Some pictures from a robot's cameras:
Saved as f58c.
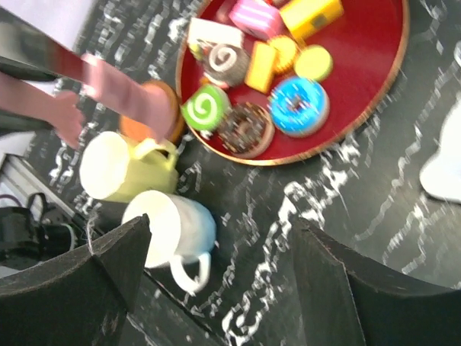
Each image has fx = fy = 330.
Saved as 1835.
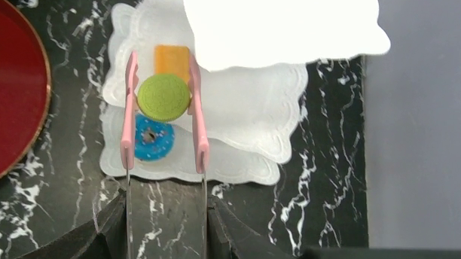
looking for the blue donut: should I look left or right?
Left
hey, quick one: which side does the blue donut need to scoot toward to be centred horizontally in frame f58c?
Left
